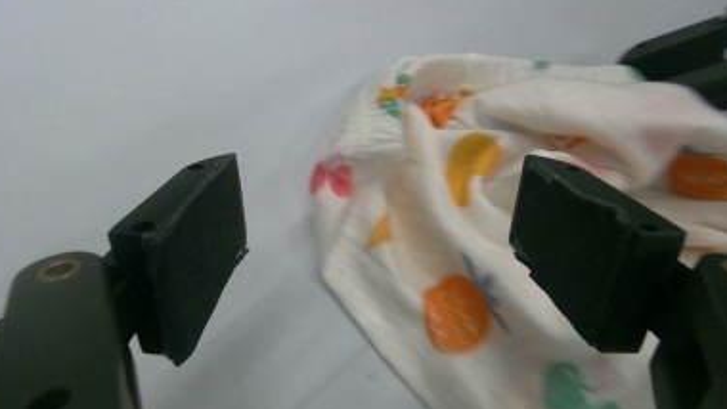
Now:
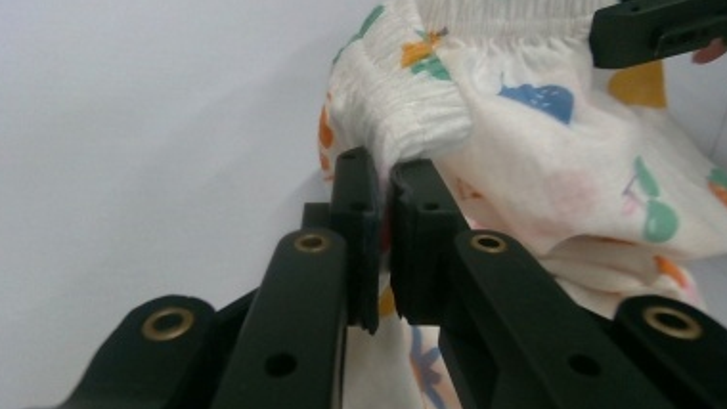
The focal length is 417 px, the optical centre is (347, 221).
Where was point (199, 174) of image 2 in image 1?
[299, 118]
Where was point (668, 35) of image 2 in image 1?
moved
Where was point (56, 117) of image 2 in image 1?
[187, 64]
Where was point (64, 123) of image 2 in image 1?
[192, 68]
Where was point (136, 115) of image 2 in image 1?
[249, 67]
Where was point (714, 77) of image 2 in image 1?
out of view
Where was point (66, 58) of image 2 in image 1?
[196, 19]
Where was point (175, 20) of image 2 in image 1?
out of view
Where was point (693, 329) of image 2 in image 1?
on the gripper
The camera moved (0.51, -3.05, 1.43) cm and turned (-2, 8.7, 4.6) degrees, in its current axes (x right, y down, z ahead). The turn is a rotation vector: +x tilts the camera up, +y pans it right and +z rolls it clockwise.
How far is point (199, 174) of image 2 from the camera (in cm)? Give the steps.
Same point in image 1: (299, 118)
Lens distortion: small
Corrected for the turn = (299, 118) rotated by (2, -8.7, -4.6) degrees = (223, 106)
Parallax in y = 106 - 174 = -68 px
Pixels from centre = 106 - 221 = -115 px
Depth = (focal length * move down - pixels from centre * move ahead) / parallax = (417 * (-3.05) - (-115) * 1.43) / (-68) = (-1271.85 - (-164.45)) / (-68) = -1107.4 / (-68) = 16.3 cm
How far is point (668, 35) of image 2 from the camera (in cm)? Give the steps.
Same point in image 1: it moved, so can't triangulate
Depth by eye: about 14.3 cm
